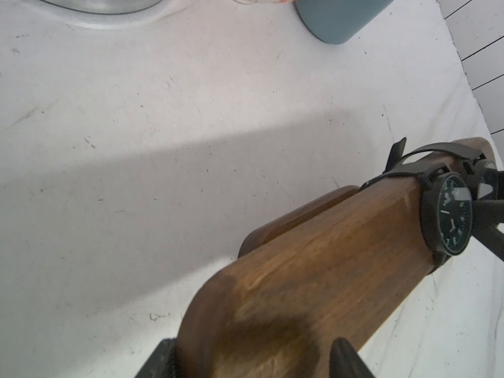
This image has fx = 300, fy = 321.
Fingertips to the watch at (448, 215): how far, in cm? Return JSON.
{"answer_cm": 11.7}
